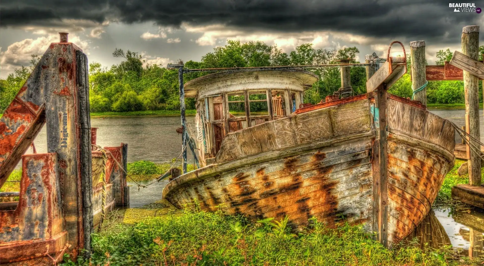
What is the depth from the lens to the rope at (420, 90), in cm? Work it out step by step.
Opposite edges: (428, 81), (411, 99)
Real size across the view ≈ 40.4 cm
Size in pixels = √((428 − 411)² + (99 − 81)²) = 25 px
Focal length ≈ 370 px
Distance from the camera = focal length × real size ÷ size in pixels = 370 × 40.4 ÷ 25 = 597.9 cm
